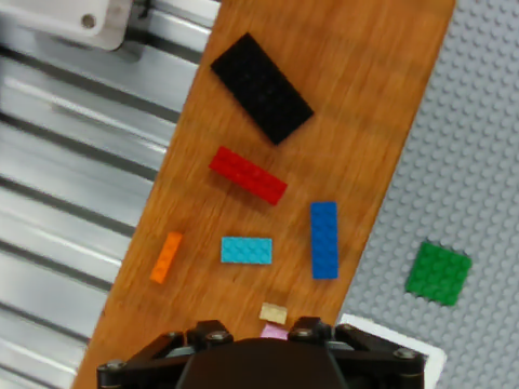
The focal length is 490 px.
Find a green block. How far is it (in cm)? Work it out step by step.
Pixel: (438, 275)
Edges: (414, 265), (463, 283)
Size in pixels = sqrt((463 - 414)^2 + (283 - 265)^2) = 52 px
True size: about 3.4 cm
Distance from the camera = focal length * true size / size in pixels = 490 * 3.4 / 52 = 32.0 cm
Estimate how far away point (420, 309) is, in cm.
32.8
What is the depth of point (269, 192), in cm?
30.9
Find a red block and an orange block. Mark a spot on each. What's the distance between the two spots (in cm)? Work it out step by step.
Red block: pixel (229, 163), depth: about 30.7 cm
Orange block: pixel (159, 271), depth: about 31.9 cm
Difference across the image: about 8.4 cm
Depth difference = 31.9 - 30.7 = 1.2 cm
Distance = sqrt(difference across the image^2 + depth difference^2) = sqrt(8.4^2 + 1.2^2) = 8.5 cm
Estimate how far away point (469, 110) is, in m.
0.312
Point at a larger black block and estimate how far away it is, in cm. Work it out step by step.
Pixel: (253, 79)
Edges: (228, 49), (294, 129)
Size in pixels = sqrt((294 - 228)^2 + (129 - 49)^2) = 104 px
True size: about 6.5 cm
Distance from the camera = focal length * true size / size in pixels = 490 * 6.5 / 104 = 30.6 cm
